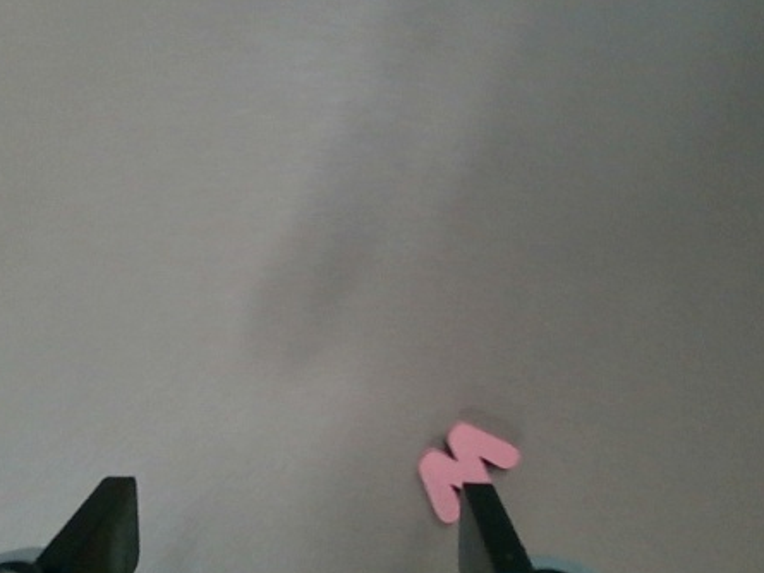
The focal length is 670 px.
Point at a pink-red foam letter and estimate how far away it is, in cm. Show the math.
Pixel: (460, 467)
Opposite edges: (428, 498), (495, 434)
Apparent span = √((495 - 428)² + (498 - 434)²) = 93 px
Physical span ≈ 3.3 cm
Distance from the camera = focal length · physical span / apparent span = 670 · 3.3 / 93 = 23.8 cm
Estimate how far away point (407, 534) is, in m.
0.239
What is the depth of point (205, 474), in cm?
23.9
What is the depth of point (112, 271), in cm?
24.1
